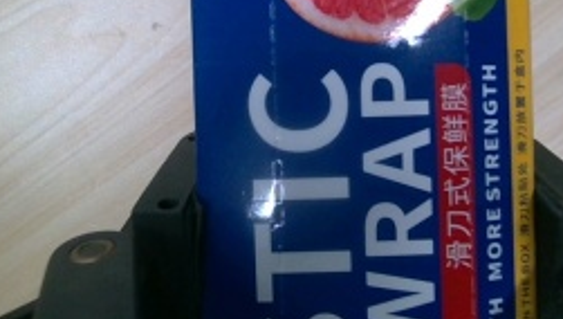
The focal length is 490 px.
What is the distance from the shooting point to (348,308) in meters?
0.08

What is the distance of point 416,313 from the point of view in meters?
0.08

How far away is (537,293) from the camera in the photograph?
79 mm

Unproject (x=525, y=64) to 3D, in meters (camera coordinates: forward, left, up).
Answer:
(0.078, -0.040, 0.016)

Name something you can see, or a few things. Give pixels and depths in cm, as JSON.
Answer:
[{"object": "plastic wrap box", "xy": [357, 140], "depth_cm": 7.8}]

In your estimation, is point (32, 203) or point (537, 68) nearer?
point (32, 203)

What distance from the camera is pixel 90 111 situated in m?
0.21

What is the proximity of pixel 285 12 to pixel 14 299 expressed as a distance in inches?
7.96

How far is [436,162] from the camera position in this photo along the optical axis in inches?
3.04

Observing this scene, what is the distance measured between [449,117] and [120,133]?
0.17 meters

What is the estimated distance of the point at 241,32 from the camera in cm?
7.8

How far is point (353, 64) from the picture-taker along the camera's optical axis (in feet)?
0.25

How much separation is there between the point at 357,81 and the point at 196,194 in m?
0.03

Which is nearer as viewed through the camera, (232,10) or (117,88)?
(232,10)

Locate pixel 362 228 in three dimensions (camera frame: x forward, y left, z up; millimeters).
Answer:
(78, -13, -11)

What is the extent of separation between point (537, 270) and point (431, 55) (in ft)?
0.13

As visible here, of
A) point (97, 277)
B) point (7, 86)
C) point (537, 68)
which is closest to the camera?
point (97, 277)

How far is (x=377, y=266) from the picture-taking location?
7.8cm
